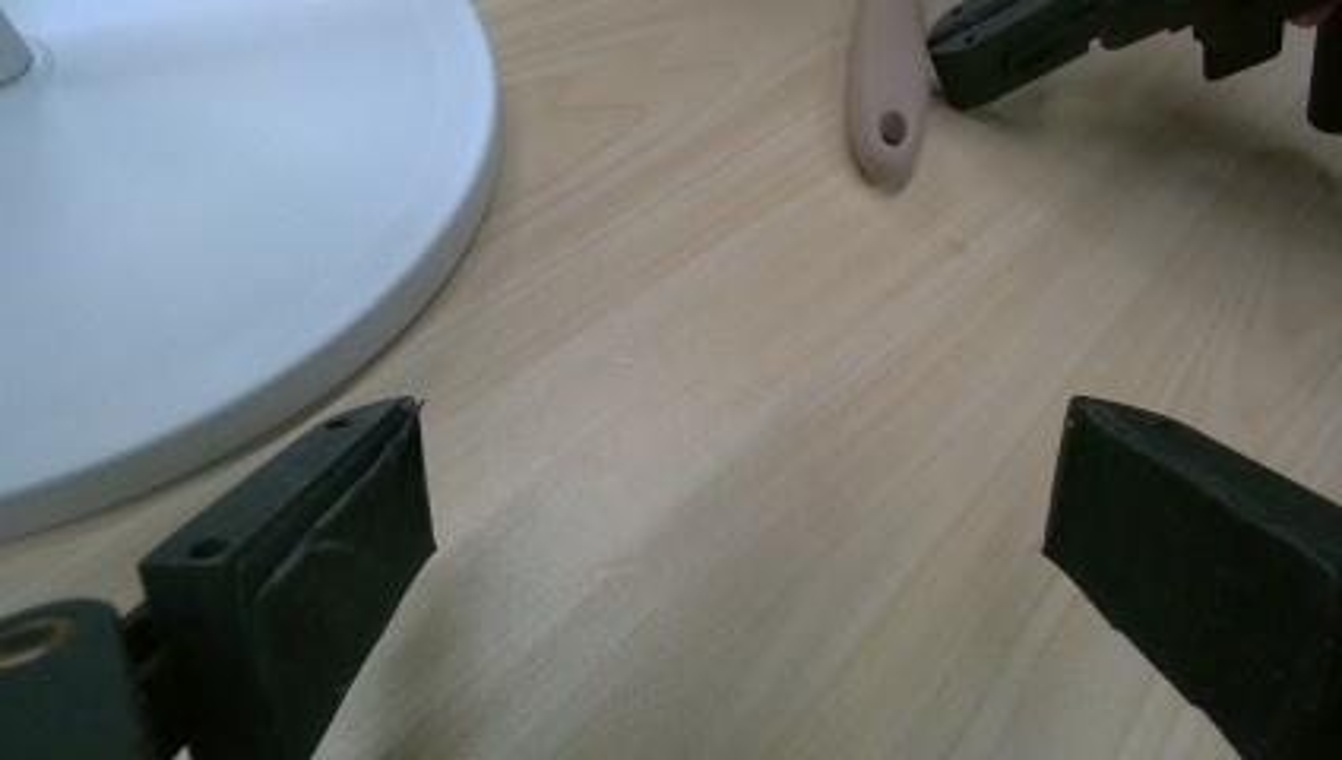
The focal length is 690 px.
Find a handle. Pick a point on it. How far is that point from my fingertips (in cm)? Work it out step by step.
Where the fingertips would meet: at (733, 419), depth ≈ 11.2 cm
Handle: at (887, 61), depth ≈ 19.5 cm
Ahead = object depth - fingertip depth = 19.5 - 11.2 = 8.3 cm
Right of the fingertips ≈ 5.2 cm
Down from the fingertips ≈ -9.7 cm
Total distance = √(ahead² + right² + down²) = √(8.3² + 5.2² + (-9.7)²) = 13.8 cm
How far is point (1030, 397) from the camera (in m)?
0.16
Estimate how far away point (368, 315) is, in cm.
12.8
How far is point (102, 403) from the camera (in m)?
0.11
